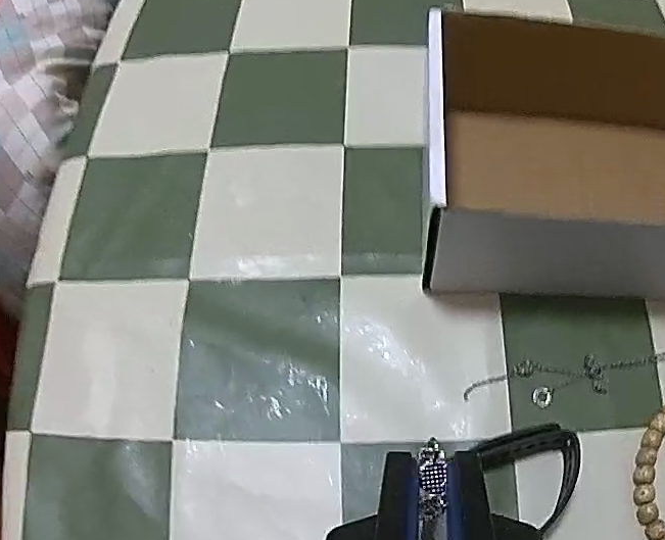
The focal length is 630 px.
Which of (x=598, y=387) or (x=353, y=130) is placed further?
(x=353, y=130)

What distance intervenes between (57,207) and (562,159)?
0.944 feet

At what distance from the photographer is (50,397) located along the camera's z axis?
285 mm

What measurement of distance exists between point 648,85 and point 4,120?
39.9cm

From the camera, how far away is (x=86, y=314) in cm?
30.5

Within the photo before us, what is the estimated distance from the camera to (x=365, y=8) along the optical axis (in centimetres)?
39.8

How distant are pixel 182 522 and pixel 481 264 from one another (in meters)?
0.176

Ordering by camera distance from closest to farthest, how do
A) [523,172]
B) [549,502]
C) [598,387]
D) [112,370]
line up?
[549,502], [598,387], [112,370], [523,172]

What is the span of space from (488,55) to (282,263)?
153mm

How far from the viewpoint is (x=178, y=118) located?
36.2cm

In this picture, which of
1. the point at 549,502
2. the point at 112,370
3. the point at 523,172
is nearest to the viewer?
the point at 549,502

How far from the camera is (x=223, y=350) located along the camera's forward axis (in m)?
0.291

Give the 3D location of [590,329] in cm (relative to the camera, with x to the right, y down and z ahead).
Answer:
(12.4, 2.8, 28.3)

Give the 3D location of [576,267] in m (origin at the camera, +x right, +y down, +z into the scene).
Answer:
(0.109, -0.002, 0.266)

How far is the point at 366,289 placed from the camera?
11.85 inches

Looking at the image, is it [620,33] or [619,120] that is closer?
[620,33]

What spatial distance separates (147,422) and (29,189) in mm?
200

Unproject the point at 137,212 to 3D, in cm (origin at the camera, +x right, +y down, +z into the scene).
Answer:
(-10.7, -3.2, 33.1)

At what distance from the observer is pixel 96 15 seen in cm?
46.0

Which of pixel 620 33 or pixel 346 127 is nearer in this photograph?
pixel 620 33

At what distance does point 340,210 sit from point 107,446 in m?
0.165

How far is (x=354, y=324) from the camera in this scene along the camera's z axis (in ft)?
0.961

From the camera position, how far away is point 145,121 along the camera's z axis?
363 millimetres
